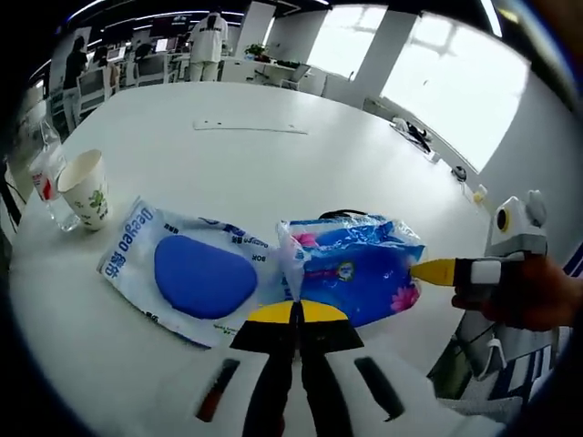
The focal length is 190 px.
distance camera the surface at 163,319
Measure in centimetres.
11.6 centimetres

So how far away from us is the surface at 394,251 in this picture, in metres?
0.158 metres

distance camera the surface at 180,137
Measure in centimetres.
31.0 centimetres

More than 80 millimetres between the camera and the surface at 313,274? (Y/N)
Y

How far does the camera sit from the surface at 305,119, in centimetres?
56.4 centimetres

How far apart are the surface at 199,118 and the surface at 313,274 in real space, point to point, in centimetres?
45.1 centimetres

